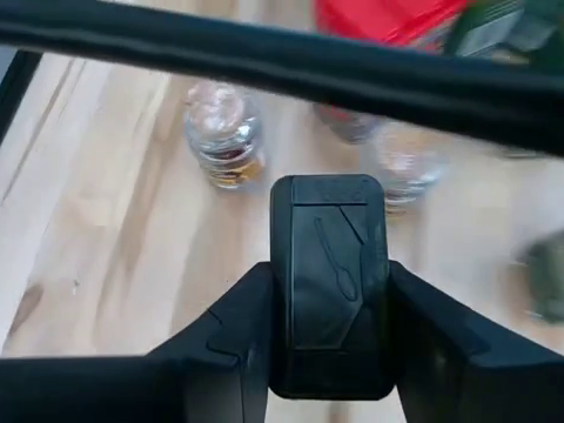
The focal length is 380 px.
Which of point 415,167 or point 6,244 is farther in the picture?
point 6,244

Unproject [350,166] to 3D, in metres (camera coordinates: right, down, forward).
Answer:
(0.043, -0.028, 0.233)

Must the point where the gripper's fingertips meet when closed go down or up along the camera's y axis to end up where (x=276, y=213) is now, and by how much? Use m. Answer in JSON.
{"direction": "up", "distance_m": 0.019}

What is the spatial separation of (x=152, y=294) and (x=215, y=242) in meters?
0.045

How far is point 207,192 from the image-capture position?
23.3cm

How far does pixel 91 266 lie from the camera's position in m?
0.221

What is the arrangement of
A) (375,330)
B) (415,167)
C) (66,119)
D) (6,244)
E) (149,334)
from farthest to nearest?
1. (66,119)
2. (6,244)
3. (149,334)
4. (415,167)
5. (375,330)

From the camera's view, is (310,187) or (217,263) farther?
(217,263)

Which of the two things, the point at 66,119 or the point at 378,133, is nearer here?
the point at 378,133

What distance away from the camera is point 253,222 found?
22.4 centimetres

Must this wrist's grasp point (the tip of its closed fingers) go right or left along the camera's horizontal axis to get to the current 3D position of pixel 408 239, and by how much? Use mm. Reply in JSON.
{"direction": "right", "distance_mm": 59}

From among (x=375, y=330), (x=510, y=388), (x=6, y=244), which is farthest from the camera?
(x=6, y=244)

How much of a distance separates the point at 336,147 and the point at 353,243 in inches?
6.07

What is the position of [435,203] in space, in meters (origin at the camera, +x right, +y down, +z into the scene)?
(0.091, -0.005, 0.222)

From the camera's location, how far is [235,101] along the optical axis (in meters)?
0.183

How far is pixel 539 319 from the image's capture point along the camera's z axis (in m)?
0.196

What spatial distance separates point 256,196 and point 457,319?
17.0cm

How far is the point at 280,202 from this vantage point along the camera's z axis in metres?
0.098

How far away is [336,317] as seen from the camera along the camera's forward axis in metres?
0.087

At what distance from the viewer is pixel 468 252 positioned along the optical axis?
211 mm

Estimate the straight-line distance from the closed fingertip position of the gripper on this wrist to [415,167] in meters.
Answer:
0.085

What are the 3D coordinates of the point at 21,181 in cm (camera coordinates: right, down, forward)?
(-16.5, -1.9, 24.3)

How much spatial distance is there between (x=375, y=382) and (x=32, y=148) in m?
0.262

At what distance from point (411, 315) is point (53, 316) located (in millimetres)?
208

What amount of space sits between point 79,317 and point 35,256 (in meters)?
0.048

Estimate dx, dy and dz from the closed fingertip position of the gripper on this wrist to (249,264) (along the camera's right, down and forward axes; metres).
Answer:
(-0.032, 0.011, 0.107)

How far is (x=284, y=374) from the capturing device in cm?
8.5
